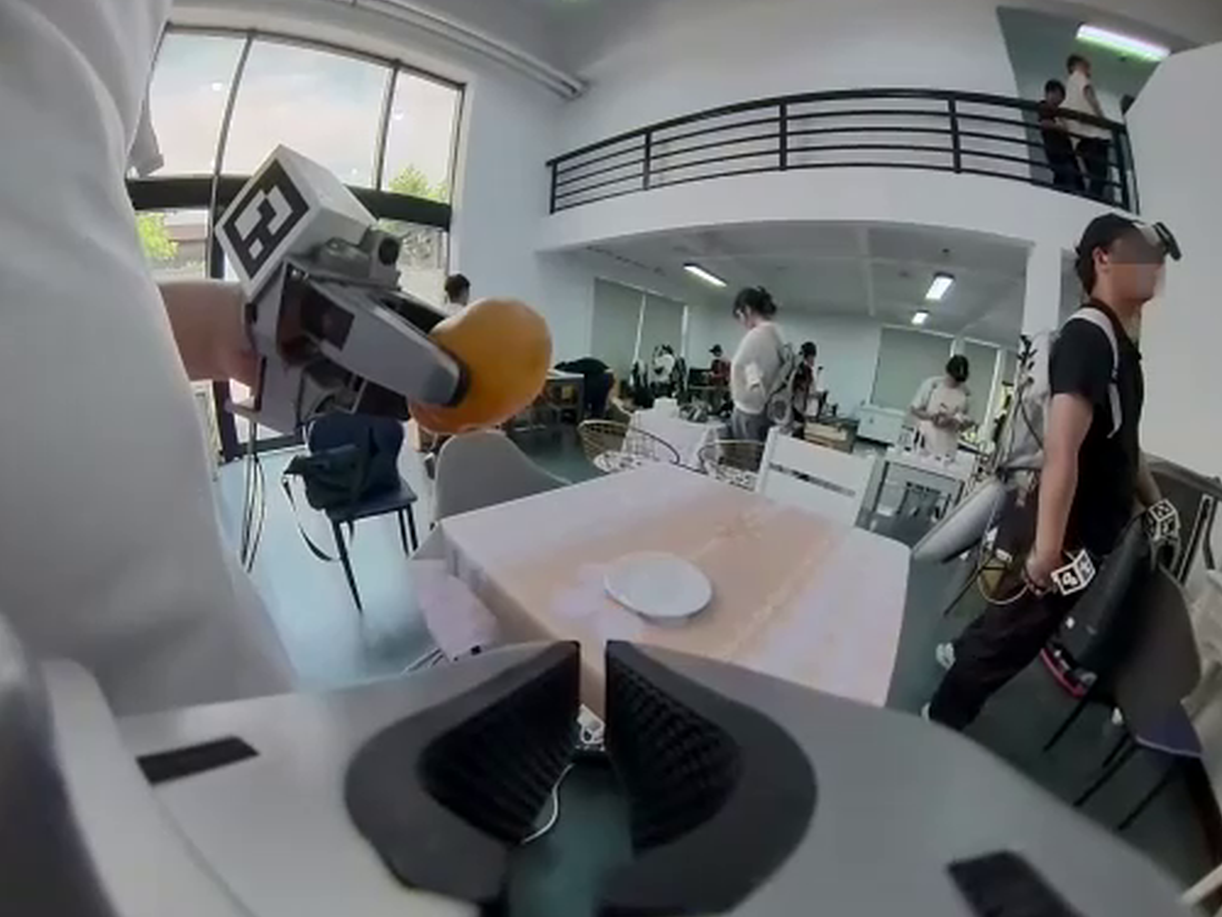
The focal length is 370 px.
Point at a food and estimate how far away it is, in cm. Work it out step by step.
Position in the image: (487, 365)
Edge pixels: (470, 429), (503, 298)
Span in pixels = √((503 - 470)² + (429 - 298)²) = 135 px
True span ≈ 7.0 cm
Depth = focal length · true span / span in pixels = 370 · 7.0 / 135 = 19.2 cm
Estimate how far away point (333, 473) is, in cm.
134.7
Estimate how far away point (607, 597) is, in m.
0.500
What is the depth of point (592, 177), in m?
3.972
